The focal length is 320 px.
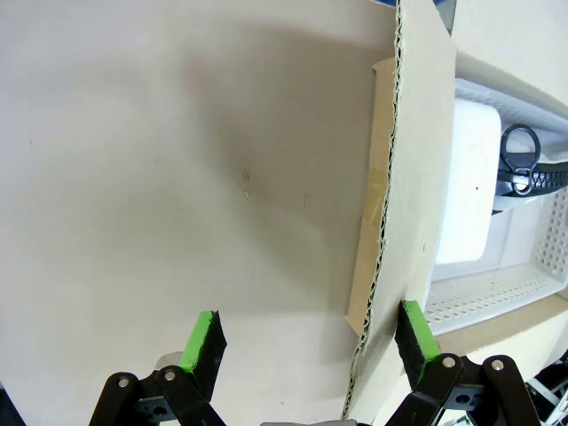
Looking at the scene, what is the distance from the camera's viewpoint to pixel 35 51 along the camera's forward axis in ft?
0.609

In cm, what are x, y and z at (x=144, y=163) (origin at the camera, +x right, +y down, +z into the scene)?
(-11.2, -4.3, 23.8)

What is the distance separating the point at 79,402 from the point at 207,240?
27.2cm

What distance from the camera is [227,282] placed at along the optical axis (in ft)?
0.930

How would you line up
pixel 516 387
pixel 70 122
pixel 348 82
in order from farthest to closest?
pixel 348 82 → pixel 70 122 → pixel 516 387

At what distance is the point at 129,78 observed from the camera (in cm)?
21.6

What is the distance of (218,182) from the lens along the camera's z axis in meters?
0.257

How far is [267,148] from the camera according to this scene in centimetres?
25.8

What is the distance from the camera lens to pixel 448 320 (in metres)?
0.298

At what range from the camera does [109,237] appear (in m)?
0.247

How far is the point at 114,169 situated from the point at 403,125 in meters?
0.222

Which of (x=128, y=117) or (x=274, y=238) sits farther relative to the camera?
(x=274, y=238)

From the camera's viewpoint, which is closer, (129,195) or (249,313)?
(129,195)

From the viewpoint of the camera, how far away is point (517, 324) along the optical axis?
295 millimetres

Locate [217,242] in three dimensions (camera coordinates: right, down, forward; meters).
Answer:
(-0.057, 0.021, 0.271)

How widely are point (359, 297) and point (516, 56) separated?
0.259m

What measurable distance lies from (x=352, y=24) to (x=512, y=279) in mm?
376
